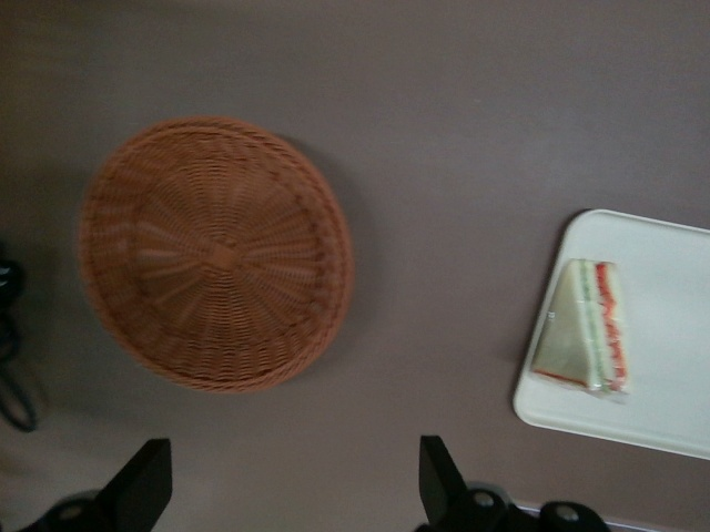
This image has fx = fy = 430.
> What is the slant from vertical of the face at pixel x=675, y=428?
89 deg
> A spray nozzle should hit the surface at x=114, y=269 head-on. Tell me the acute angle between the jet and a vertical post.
49 deg
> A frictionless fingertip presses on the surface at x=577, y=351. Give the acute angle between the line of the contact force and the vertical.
85 deg
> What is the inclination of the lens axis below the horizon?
78 deg
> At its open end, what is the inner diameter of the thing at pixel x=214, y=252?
10.8 inches
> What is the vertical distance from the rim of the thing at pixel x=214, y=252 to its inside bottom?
1.6 inches
